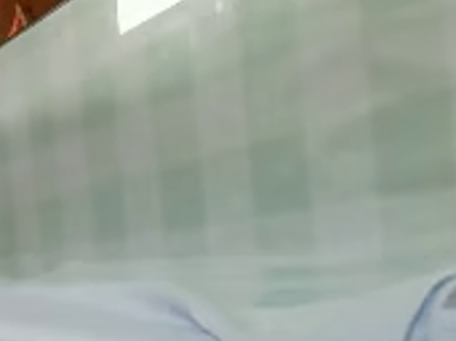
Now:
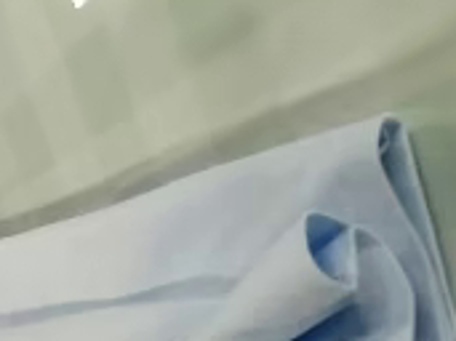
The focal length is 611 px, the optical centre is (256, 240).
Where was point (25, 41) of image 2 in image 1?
[195, 116]
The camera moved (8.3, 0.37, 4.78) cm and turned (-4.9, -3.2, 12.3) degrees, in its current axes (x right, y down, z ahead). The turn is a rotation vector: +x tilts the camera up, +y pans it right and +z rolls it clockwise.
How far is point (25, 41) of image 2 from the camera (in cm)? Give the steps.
In image 1: (195, 116)
Lens distortion: small
Without the rotation = (195, 116) rotated by (4.9, 3.2, -12.3) degrees = (197, 74)
Disparity in x = 197 - 25 = 172 px
Pixels from centre = 197 - 256 = -59 px
Depth = (focal length * move right - pixels from centre * move ahead) / disparity = (611 * 8.3 - (-59) * 4.78) / 172 = (5071.3 - (-282.02)) / 172 = 5353.32 / 172 = 31.1 cm
